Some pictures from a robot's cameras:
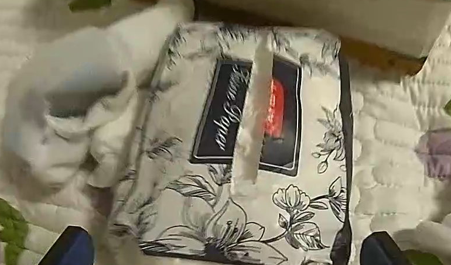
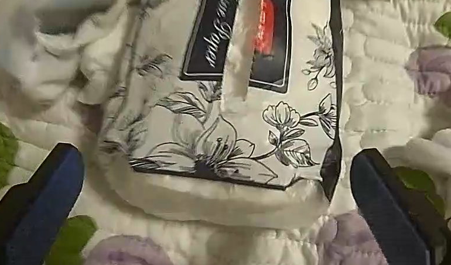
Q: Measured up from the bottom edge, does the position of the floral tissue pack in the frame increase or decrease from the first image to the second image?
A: Increase
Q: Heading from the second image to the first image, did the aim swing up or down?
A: Up
